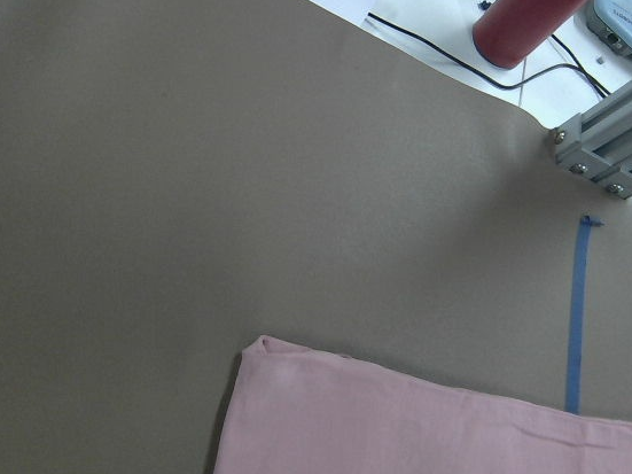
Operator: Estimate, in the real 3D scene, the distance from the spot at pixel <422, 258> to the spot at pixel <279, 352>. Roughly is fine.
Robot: 4 inches.
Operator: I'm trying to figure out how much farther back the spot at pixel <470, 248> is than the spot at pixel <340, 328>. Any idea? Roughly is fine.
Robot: 2 inches.
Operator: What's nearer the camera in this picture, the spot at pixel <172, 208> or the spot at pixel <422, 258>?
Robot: The spot at pixel <172, 208>.
